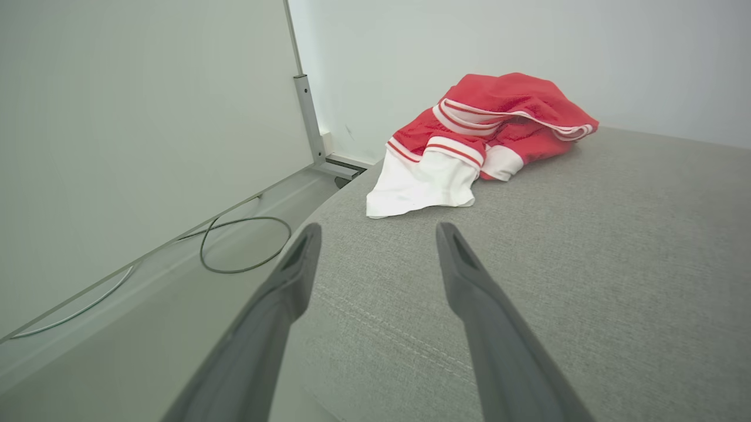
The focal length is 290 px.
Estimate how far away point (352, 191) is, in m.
0.365
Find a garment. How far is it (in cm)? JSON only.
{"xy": [504, 122], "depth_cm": 34.2}
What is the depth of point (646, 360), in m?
0.173
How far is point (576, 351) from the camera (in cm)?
18.5
